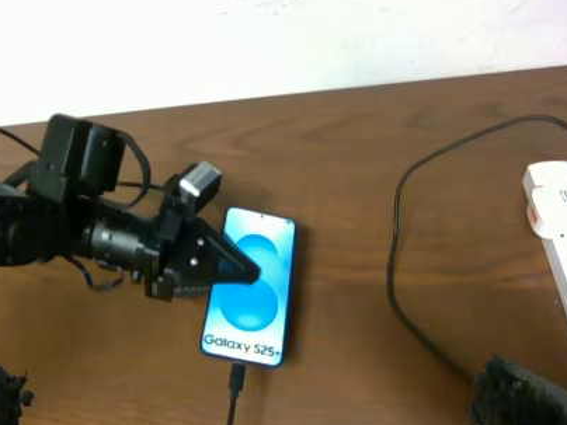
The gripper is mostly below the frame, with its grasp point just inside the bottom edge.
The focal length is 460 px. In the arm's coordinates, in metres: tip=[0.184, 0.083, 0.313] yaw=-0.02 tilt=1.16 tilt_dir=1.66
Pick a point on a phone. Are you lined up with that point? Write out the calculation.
Phone: at (246, 320)
Spot straight below the gripper: below the picture
Gap right in the picture ~ -0.058 m
Gap up in the picture ~ 0.186 m
Picture right, in the arm's axes = (cos(yaw), sin(yaw)) = (cos(-0.02), sin(-0.02)) = (1.000, -0.020)
Picture up, in the arm's axes = (-sin(yaw), cos(yaw)) = (0.020, 1.000)
Move = gap right * picture right + gap up * picture up = -0.058 * (1.000, -0.020) + 0.186 * (0.020, 1.000) = (-0.054, 0.187) m
Target = tip + move = (0.184, 0.083) + (-0.054, 0.187) = (0.130, 0.270) m
Length of the move = sqrt((-0.054)**2 + 0.187**2) = 0.195 m
Lined up (within 0.02 m)? 0.195 >= 0.02, so no
